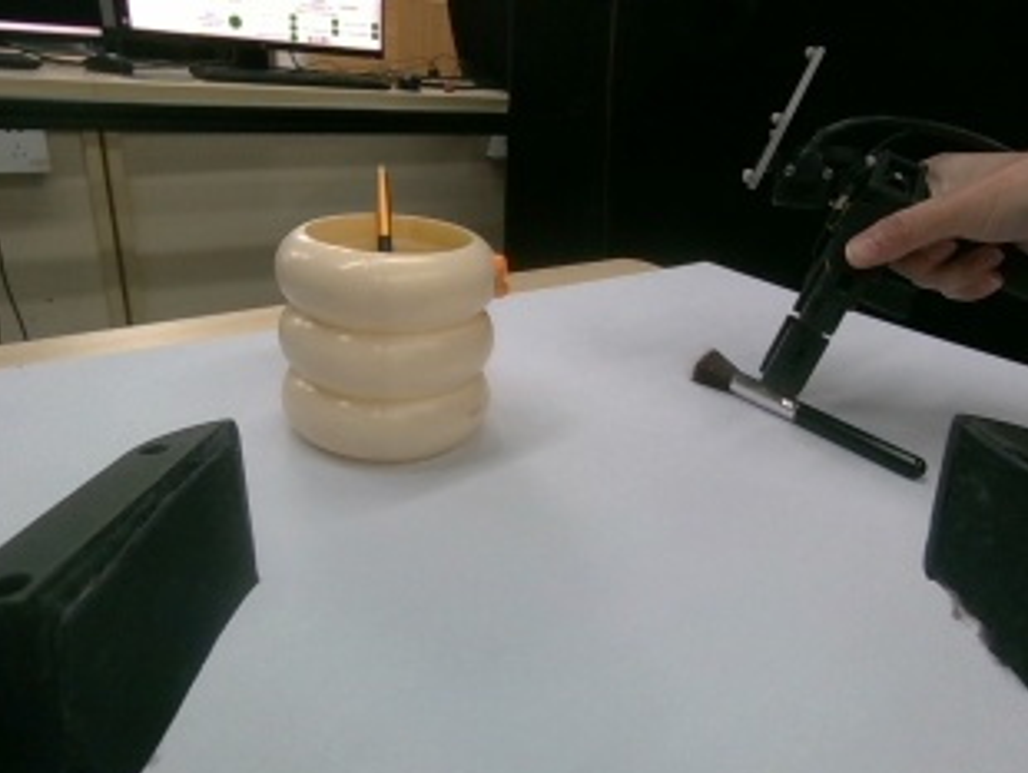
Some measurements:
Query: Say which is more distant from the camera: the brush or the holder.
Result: The brush.
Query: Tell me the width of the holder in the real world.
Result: Around 0.097 m.
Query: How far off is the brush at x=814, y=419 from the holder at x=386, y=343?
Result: Around 0.248 m.
